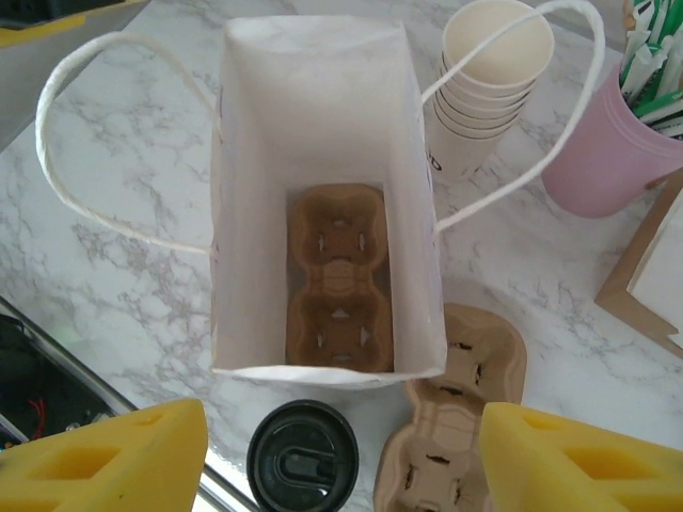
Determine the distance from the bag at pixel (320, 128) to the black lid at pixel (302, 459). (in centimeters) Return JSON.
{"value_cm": 26.2}
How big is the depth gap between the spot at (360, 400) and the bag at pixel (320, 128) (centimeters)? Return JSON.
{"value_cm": 9.1}
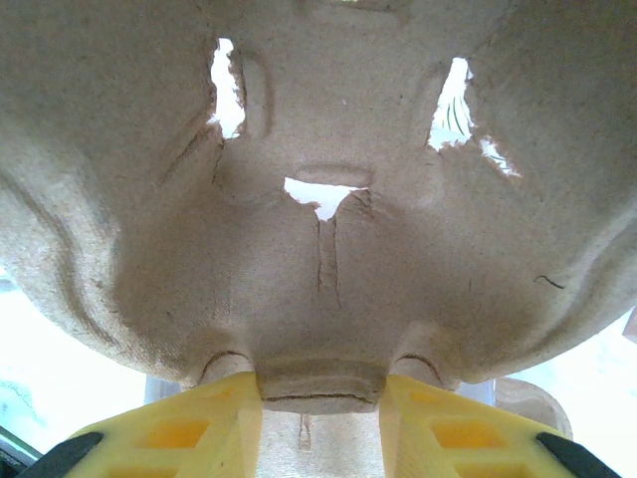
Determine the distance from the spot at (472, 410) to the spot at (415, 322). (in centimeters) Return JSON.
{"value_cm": 2.6}
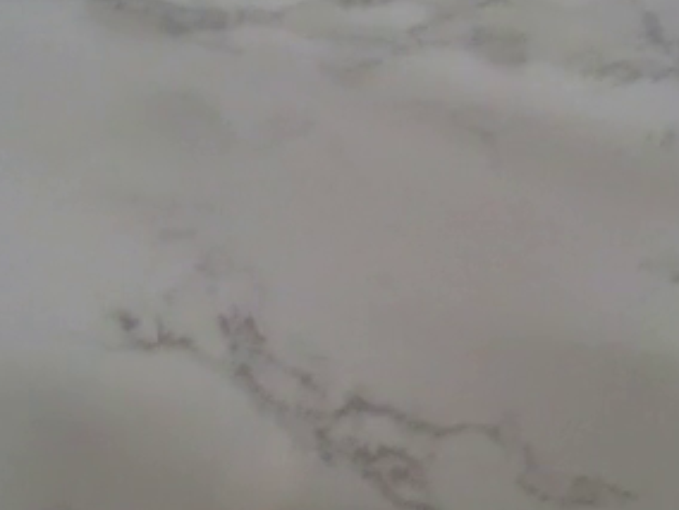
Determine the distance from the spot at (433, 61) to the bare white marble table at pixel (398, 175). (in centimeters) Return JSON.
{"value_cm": 3.7}
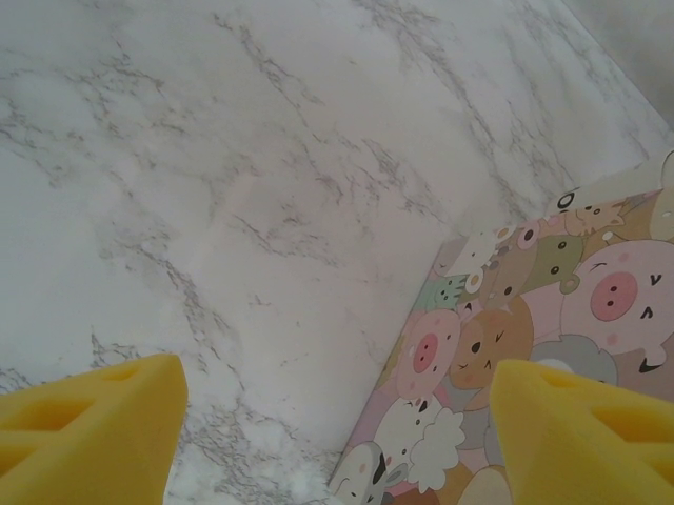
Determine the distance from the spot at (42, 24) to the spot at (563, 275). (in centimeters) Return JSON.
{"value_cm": 33.2}
